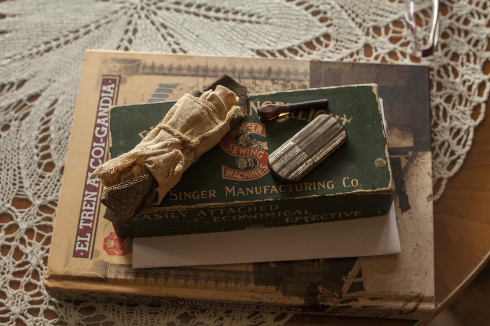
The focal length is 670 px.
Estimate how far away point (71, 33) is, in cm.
58.6
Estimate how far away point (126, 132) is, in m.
0.481
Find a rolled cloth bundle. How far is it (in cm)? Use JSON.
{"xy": [169, 149], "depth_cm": 44.7}
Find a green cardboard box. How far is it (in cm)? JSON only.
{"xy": [250, 178], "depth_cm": 46.6}
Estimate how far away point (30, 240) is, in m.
0.516
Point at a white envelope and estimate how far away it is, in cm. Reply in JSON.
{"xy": [271, 242], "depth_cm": 49.3}
